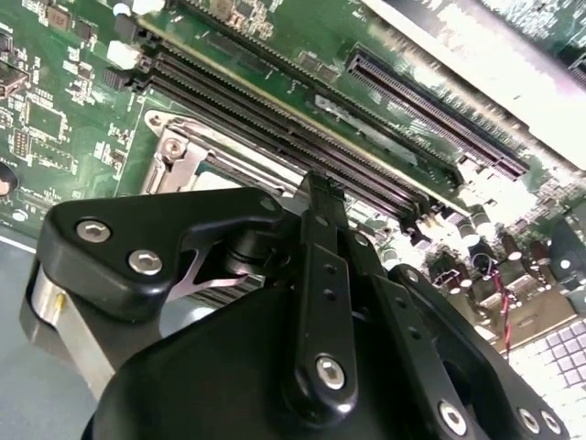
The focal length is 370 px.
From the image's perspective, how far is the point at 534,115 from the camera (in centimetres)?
7.5

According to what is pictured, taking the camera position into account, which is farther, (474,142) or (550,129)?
(474,142)

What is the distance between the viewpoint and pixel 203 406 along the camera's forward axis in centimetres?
5.5

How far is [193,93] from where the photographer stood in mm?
149

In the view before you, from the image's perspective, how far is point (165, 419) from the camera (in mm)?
51

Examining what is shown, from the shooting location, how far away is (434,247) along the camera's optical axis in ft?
0.65

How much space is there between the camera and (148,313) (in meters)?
0.07

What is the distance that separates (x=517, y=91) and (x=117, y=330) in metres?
0.09

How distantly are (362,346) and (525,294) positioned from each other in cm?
15.5

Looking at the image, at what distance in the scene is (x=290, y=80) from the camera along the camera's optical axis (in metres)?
0.13

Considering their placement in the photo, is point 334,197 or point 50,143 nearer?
point 334,197

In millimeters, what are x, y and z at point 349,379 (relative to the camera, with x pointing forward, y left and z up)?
(63, -10, -28)

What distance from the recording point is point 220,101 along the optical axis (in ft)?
0.50

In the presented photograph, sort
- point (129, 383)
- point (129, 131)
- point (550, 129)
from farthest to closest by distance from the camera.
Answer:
point (129, 131) → point (550, 129) → point (129, 383)

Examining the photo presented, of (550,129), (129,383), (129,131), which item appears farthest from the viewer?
(129,131)

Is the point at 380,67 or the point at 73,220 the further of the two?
the point at 380,67

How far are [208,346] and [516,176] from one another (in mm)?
147

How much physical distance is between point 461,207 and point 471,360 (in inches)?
2.60

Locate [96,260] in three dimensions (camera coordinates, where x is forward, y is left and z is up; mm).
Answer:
(67, 36, -8)

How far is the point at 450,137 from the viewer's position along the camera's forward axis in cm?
14.5

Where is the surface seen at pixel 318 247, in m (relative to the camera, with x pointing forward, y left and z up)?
(0.099, -0.007, -0.008)

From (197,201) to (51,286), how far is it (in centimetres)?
3.9

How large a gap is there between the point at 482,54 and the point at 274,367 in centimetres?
7.1
